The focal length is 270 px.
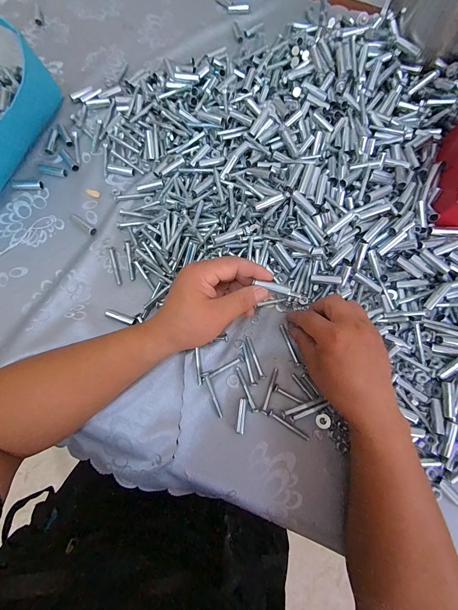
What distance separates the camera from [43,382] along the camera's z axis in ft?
0.852

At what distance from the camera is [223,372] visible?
335mm

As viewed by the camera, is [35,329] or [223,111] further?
[223,111]

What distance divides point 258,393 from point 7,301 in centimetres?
34.7

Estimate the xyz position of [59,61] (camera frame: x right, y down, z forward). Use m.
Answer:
(-0.294, -0.424, 0.466)

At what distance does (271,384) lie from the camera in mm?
331

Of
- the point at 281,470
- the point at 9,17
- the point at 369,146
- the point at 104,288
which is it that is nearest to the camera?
the point at 281,470

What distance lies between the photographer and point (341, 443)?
31.6 cm

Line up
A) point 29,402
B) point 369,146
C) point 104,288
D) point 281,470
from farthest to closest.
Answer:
point 369,146, point 104,288, point 281,470, point 29,402

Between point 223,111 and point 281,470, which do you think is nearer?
point 281,470

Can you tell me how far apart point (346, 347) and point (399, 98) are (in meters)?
0.447

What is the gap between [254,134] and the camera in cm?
39.6

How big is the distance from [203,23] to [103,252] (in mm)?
491

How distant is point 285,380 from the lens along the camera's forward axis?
33.6 cm

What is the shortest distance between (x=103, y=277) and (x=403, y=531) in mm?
422

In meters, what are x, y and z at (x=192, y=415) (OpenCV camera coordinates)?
(-0.043, 0.133, 0.322)

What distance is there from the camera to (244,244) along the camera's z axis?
1.153 ft

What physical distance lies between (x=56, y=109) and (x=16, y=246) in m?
0.242

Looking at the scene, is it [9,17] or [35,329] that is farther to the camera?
[9,17]

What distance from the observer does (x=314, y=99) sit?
41.6 cm

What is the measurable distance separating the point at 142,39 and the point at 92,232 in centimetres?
39.9

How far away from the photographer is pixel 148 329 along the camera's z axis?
275mm

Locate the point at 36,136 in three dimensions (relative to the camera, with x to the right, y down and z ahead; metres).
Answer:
(-0.294, -0.258, 0.411)
